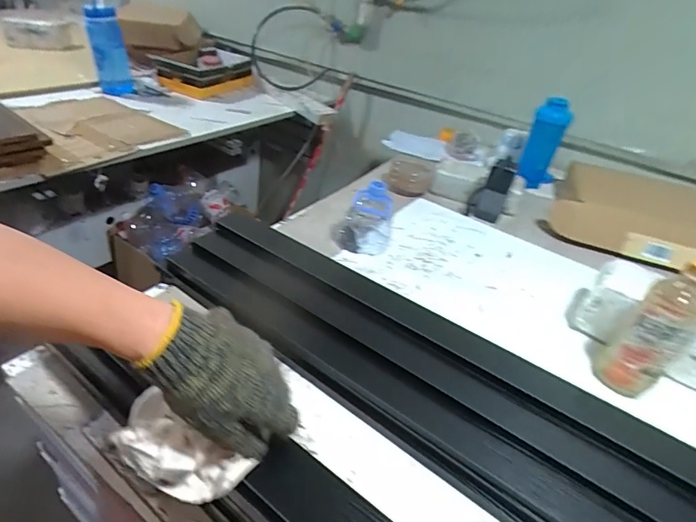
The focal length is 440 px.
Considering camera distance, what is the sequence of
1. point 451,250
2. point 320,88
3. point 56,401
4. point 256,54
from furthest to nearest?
point 256,54 → point 320,88 → point 451,250 → point 56,401

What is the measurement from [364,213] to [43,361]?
0.54 metres

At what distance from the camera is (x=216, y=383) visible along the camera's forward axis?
0.31 meters

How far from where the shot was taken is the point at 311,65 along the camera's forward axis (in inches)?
75.70

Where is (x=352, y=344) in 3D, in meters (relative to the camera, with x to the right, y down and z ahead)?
(0.005, 0.111, 0.587)

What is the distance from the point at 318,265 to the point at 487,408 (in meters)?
0.30

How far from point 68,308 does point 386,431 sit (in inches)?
14.44

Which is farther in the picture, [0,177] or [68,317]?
[0,177]

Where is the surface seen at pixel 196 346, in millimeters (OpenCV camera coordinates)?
(-109, 61, 309)

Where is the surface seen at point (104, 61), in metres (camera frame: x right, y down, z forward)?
(-0.920, -0.756, 1.601)

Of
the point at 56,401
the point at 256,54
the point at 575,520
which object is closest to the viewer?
the point at 575,520

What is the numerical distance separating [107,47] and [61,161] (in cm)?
76.5

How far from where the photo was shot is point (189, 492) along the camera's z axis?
0.35 meters

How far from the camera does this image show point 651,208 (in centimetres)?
109.9

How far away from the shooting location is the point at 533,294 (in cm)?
80.1

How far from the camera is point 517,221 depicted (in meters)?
1.06

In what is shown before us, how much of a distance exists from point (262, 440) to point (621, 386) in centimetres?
53.3

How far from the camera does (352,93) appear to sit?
179.1 cm

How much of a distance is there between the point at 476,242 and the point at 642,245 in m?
0.33

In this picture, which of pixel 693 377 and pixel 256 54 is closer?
pixel 693 377

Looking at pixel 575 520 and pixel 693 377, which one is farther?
pixel 693 377

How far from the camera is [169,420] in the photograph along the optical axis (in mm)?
339

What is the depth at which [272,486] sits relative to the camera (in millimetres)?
344
